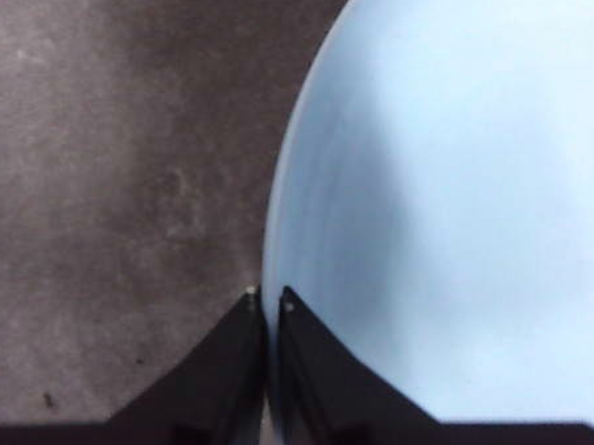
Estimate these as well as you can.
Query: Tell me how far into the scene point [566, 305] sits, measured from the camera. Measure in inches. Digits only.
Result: 7.0
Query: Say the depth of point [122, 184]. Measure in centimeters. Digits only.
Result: 19.4
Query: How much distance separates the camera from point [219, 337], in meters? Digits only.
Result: 0.107
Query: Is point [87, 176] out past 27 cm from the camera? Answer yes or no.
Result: no
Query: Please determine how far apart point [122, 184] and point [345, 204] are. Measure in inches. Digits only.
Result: 3.2
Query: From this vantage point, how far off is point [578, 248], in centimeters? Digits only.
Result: 17.7
